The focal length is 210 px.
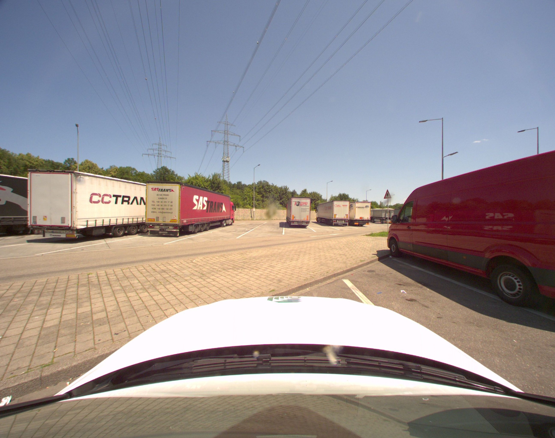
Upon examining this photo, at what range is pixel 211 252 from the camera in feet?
29.1

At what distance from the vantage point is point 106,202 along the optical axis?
1342cm

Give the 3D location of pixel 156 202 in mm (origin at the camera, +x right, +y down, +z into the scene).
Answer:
(-9092, -1114, 15085)

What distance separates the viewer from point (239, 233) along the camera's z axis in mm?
19464

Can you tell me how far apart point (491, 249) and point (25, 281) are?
9.44m

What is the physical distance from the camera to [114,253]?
8909 millimetres

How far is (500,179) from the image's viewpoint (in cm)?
386

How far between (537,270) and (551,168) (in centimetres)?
152

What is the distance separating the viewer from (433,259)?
224 inches

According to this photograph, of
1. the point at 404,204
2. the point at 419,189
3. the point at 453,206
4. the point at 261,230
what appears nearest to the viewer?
the point at 453,206

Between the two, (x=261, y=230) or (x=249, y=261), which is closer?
(x=249, y=261)

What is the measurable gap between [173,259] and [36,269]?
11.8 feet

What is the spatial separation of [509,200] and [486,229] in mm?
647

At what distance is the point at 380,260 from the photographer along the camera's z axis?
738cm

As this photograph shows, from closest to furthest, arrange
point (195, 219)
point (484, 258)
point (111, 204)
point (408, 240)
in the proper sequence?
point (484, 258), point (408, 240), point (111, 204), point (195, 219)

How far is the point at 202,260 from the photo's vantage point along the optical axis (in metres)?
6.75

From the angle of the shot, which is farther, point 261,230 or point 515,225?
point 261,230

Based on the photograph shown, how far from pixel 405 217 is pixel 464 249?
3.31 meters

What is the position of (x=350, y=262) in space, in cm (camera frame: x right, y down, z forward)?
(223, 143, 665)

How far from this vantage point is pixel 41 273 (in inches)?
224

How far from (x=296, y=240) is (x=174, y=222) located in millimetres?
8962

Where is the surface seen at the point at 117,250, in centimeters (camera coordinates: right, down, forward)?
(-786, 154, 993)

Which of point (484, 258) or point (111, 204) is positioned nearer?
point (484, 258)
